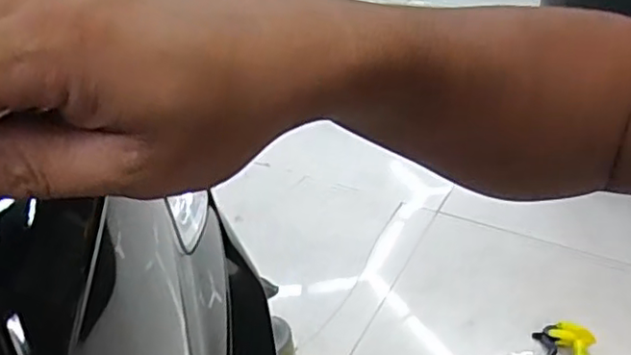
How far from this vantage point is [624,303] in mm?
1249

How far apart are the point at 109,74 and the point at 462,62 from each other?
0.14 meters

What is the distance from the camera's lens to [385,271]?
1.30 meters

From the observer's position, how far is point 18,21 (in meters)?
0.16

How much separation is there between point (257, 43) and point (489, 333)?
122.5 cm

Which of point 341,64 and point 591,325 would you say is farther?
point 591,325

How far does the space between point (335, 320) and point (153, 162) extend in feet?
3.68

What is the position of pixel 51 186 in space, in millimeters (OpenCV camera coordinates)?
(-74, 3, 177)

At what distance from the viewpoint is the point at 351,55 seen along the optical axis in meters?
0.21

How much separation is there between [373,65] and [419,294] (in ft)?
3.74

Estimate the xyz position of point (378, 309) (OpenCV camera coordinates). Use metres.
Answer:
(0.133, 0.277, 1.295)

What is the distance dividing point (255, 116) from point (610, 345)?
120.3 cm

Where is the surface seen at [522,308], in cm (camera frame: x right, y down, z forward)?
(43.6, 27.5, 128.5)

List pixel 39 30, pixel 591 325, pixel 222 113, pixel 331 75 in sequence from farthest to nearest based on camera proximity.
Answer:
pixel 591 325 → pixel 331 75 → pixel 222 113 → pixel 39 30

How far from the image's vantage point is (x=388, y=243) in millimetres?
1287

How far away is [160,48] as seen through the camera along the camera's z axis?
0.561 ft

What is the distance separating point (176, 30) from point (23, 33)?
0.126 ft

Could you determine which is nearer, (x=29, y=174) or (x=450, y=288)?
(x=29, y=174)

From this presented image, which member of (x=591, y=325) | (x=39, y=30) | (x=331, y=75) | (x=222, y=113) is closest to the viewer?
(x=39, y=30)

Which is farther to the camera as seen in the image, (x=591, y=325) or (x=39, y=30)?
(x=591, y=325)

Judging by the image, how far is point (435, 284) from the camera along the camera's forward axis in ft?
4.28

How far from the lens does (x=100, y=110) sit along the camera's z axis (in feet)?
0.55

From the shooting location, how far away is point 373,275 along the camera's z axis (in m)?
1.30
